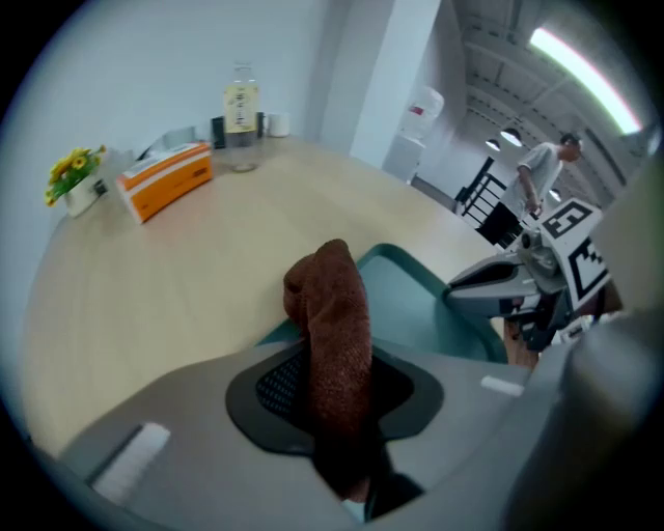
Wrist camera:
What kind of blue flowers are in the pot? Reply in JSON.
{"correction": "The flowers in the pot are yellow, not blue.", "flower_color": "yellow"}

So which is further, the cloth @ (330, 302) or the surface at (273, 254)? Tell me briefly.
The surface at (273, 254), I'd say.

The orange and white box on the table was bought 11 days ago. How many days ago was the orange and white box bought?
The orange and white box was bought 11 days ago.

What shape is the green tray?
Rectangular with rounded corners

whats closer to the camera the surface at (320, 155) or the surface at (244, 228)
Tell me briefly.
Looks like the surface at (244, 228).

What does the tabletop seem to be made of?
Light wood or wood laminate

